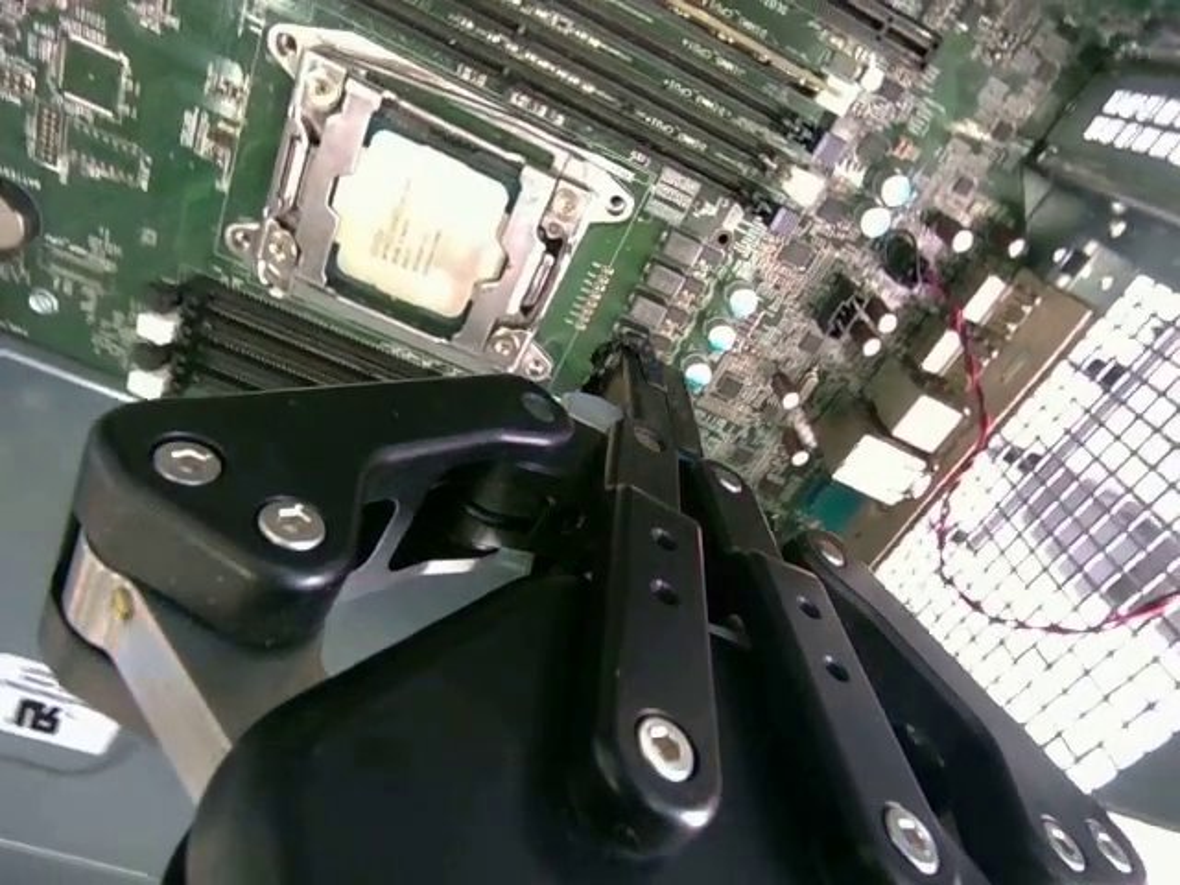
Query: Could a parallel gripper set to 8 cm close around the cpu?
Result: Yes
